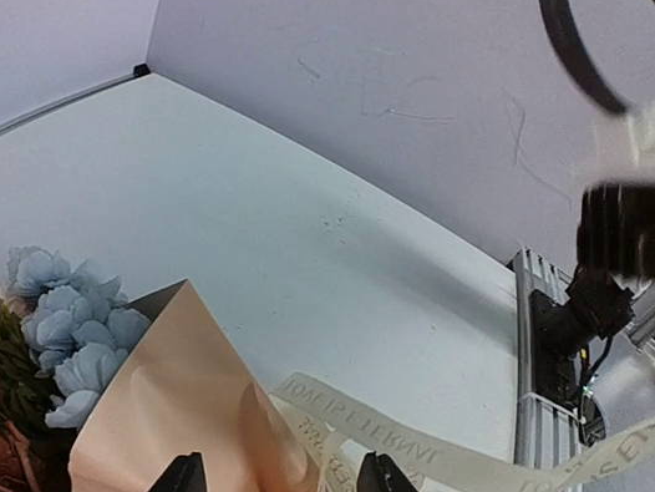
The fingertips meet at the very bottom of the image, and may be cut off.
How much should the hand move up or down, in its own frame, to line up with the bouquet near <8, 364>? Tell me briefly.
Move 7.0cm down.
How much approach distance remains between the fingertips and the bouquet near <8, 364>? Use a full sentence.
Only counting the approach direction, the bouquet near <8, 364> is forward of the fingertip plane by 10.9cm.
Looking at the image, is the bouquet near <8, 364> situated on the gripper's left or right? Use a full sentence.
With respect to the fingers, the bouquet near <8, 364> is located on the left.
